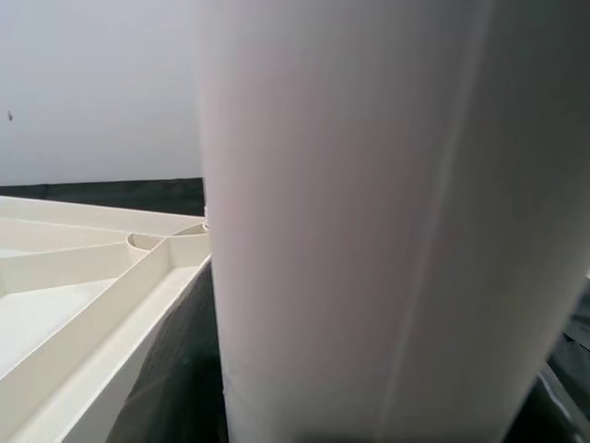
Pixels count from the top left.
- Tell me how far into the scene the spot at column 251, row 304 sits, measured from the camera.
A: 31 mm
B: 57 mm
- B
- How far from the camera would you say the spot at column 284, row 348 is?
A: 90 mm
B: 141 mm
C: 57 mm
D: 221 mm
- C
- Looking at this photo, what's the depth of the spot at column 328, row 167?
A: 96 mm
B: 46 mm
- B
